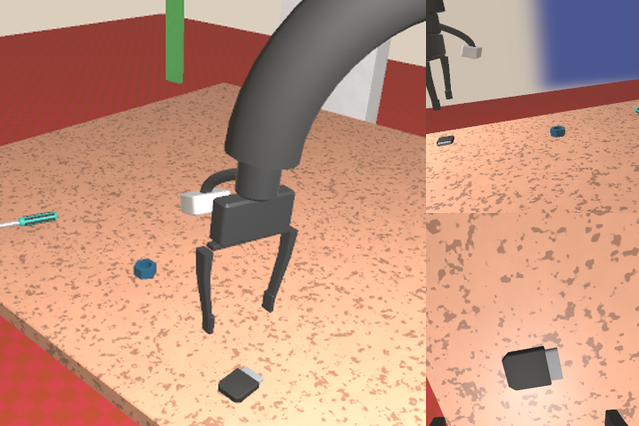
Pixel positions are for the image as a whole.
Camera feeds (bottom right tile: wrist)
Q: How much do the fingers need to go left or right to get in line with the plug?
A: Right 0.9 cm
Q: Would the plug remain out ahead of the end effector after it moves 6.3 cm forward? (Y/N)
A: Y
